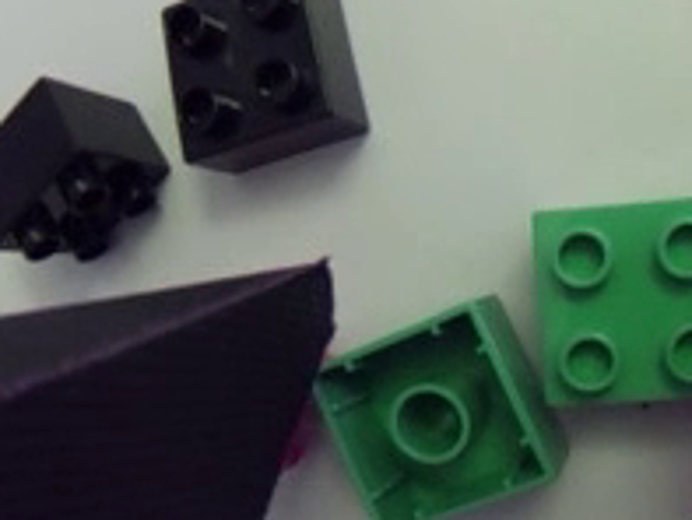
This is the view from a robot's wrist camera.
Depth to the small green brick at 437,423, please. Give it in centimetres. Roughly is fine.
13 cm
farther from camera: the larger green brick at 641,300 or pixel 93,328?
the larger green brick at 641,300
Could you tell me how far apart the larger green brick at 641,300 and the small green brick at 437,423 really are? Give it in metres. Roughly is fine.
0.04 m
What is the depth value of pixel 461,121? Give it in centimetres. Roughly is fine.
14 cm
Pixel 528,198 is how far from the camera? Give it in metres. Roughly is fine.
0.14 m
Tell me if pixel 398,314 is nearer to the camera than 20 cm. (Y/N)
Y
